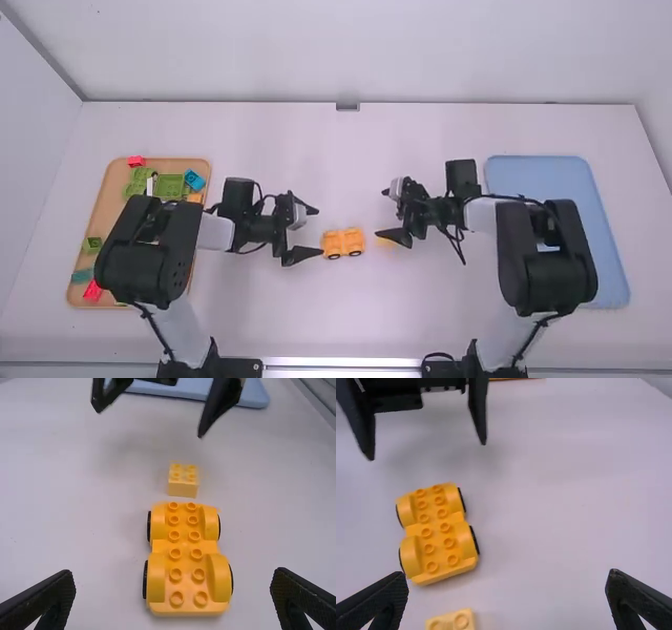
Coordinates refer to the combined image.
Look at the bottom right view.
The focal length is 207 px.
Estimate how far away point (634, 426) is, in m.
0.318
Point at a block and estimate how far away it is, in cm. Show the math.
Pixel: (451, 620)
Opposite edges: (429, 619), (474, 619)
Size in pixels = 474 - 429 = 45 px
True size ≈ 3.0 cm
Distance from the camera = focal length * true size / size in pixels = 207 * 3.0 / 45 = 13.8 cm
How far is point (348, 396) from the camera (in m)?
0.152
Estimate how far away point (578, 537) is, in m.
0.198
